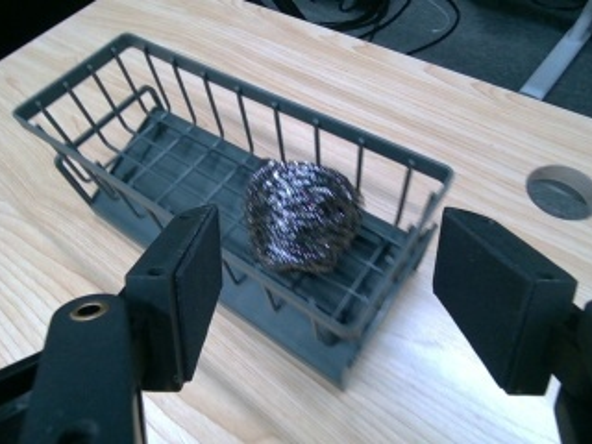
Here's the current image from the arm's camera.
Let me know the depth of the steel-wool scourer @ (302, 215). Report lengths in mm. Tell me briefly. 181 mm or so.
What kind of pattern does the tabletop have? The tabletop has a light wood-grain pattern.
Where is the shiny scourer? The scourer is inside the wire basket.
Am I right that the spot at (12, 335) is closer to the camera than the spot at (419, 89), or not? yep
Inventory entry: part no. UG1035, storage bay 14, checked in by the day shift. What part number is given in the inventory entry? UG1035
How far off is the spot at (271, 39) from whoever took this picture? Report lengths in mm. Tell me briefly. I'd estimate 417 mm.
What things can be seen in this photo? A wire basket on a tray, a metal scourer, a wooden table with a round hole, some black cables and the dark gripper fingers are in view.
